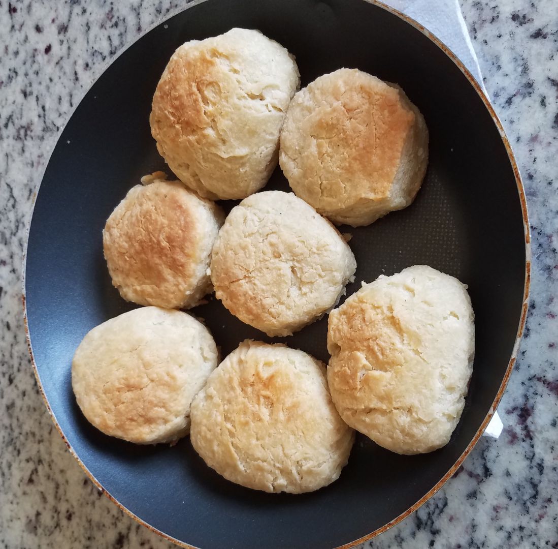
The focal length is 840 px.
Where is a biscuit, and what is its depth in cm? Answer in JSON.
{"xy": [403, 359], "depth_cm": 38.4}
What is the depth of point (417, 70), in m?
0.411
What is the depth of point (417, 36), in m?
0.399
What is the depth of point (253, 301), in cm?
41.9
